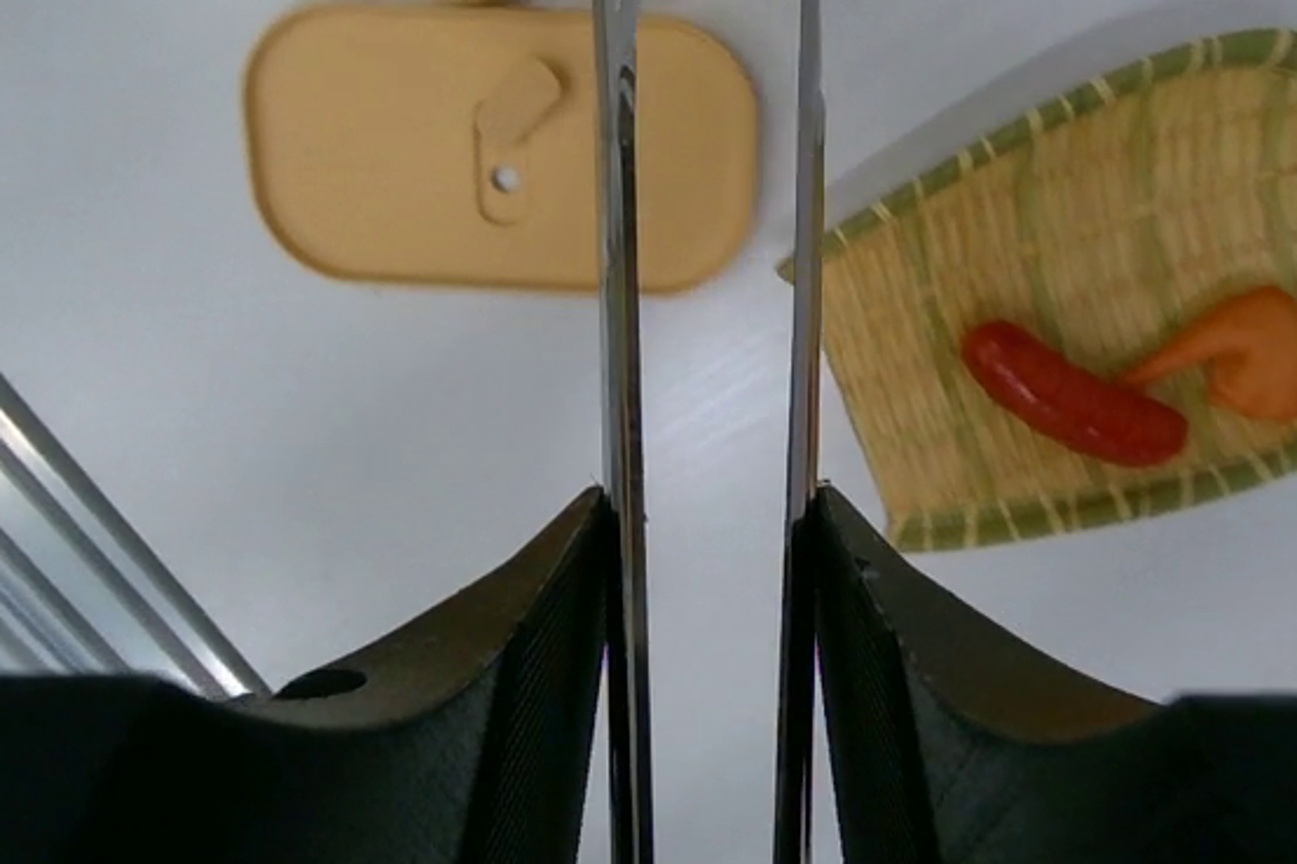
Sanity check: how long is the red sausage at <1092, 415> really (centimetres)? 9.2 cm
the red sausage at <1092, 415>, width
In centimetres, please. 2.7 cm
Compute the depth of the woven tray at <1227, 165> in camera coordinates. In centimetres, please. 33.2 cm
